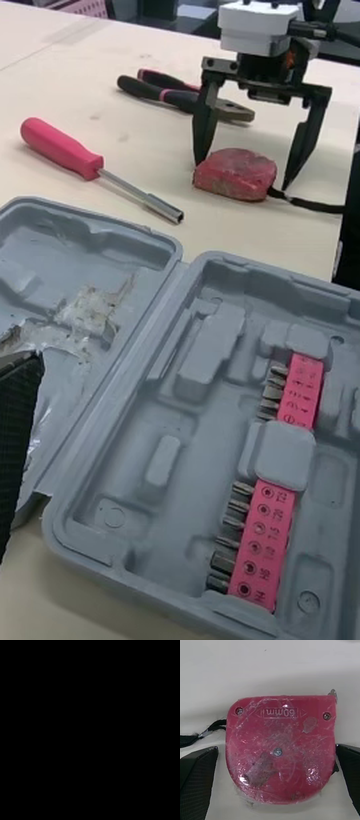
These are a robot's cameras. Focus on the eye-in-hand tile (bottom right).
teleop here, will the red tape measure seen at (282, 747) fit between the pads at 0.023 meters open?
no
What's the distance from my viewpoint to the red tape measure seen at (282, 747)?
0.086 meters
